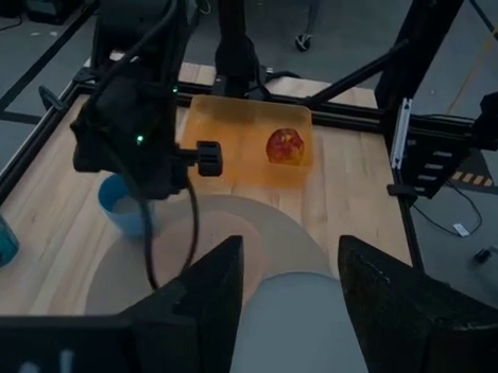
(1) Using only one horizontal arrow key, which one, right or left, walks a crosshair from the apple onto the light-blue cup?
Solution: left
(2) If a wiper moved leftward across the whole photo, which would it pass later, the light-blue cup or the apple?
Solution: the light-blue cup
